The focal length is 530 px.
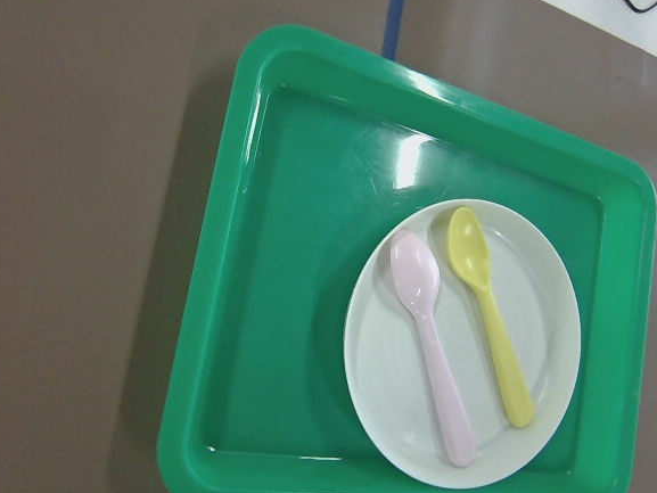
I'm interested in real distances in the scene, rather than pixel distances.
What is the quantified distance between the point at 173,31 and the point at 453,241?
223mm

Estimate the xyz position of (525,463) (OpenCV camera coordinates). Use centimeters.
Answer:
(13.5, 15.0, 36.4)

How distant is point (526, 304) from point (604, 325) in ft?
0.256

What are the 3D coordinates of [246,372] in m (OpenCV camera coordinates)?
(-0.049, 0.075, 0.315)

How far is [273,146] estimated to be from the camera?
1.086 feet

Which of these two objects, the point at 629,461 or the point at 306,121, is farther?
the point at 629,461

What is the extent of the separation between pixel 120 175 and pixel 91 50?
0.073 m

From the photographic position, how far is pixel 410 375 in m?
0.349

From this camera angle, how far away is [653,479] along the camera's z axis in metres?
0.447

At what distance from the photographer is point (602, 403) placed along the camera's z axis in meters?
0.404

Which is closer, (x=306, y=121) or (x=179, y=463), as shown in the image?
(x=179, y=463)

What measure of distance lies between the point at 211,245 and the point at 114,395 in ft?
0.320

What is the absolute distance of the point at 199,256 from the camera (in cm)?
28.9

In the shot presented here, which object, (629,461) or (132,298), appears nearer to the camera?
(132,298)

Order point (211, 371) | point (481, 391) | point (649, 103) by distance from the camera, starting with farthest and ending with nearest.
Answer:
1. point (649, 103)
2. point (481, 391)
3. point (211, 371)

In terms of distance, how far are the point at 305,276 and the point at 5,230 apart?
167 mm

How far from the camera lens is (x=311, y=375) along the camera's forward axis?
331 mm

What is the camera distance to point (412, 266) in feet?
1.138

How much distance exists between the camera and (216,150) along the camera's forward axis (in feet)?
1.043

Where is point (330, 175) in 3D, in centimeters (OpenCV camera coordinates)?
(0.1, -4.6, 34.3)

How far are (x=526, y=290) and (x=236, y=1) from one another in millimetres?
285

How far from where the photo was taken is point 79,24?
0.297 meters

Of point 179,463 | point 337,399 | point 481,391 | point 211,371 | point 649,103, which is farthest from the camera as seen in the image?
point 649,103
